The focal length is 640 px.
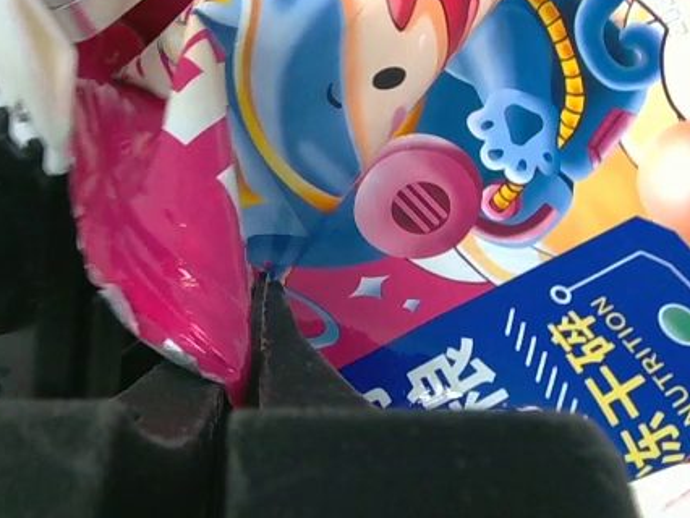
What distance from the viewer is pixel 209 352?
0.315 ft

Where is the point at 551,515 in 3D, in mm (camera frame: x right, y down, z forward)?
(10, 12, 33)

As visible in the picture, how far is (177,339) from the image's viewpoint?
0.10 metres

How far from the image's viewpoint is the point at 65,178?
0.15 meters

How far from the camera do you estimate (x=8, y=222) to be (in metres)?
0.15

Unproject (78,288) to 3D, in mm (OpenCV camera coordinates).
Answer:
(-72, 8, 166)

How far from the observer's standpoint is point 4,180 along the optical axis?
156mm

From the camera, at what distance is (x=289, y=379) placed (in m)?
0.09

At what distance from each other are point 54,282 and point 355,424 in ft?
0.49

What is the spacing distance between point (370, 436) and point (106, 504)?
1.8 cm

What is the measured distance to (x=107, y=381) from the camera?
0.19 meters

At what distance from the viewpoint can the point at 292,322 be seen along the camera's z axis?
11.6 centimetres

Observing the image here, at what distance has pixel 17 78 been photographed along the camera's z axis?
13.6cm

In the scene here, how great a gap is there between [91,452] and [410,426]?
18mm

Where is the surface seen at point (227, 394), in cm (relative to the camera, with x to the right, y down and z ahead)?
(-1.6, 1.9, 8.8)

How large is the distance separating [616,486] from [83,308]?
0.16 m
